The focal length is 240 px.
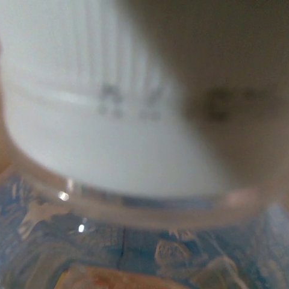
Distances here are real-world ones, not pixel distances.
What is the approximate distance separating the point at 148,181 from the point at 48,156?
0.061 metres

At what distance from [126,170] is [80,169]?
0.090 ft

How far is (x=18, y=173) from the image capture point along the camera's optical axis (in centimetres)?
14.0

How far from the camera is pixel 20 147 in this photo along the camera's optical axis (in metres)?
0.136

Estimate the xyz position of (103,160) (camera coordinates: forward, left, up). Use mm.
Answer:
(132, 23, -9)

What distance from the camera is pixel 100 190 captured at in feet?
0.452

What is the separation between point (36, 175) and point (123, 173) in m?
0.054

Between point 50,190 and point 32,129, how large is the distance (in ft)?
0.124

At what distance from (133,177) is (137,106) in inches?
1.61

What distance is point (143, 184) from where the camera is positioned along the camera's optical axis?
13.8cm

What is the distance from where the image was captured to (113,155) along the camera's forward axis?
13.1cm

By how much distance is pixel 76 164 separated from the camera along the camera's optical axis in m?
0.135

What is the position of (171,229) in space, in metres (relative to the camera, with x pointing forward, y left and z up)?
(0.144, -0.016, -0.051)

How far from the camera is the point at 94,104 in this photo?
0.400ft

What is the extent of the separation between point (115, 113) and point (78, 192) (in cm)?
5.3

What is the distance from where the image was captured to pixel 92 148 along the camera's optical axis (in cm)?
12.9

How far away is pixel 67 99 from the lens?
0.396ft

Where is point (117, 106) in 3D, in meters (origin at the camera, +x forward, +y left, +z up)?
(0.123, 0.014, 0.020)
